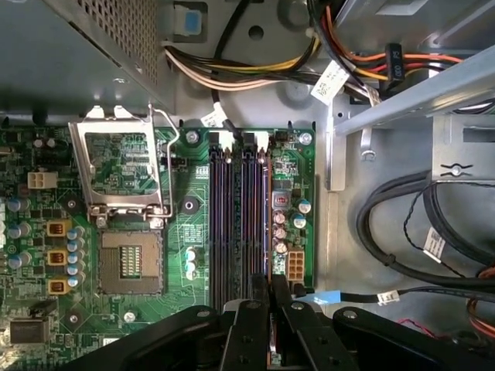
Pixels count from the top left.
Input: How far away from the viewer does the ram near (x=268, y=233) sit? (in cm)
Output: The camera is 18 centimetres from the ram near (x=268, y=233).
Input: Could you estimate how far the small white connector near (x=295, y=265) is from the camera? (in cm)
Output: About 19 centimetres from the camera.
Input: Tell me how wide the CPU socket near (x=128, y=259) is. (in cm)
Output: Something like 4 centimetres.
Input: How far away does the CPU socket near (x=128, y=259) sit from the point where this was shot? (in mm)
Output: 194 millimetres, roughly.
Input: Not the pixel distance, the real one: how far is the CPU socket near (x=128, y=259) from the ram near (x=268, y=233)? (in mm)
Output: Roughly 92 millimetres in a straight line.
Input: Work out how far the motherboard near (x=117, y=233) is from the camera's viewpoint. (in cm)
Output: About 19 centimetres from the camera.
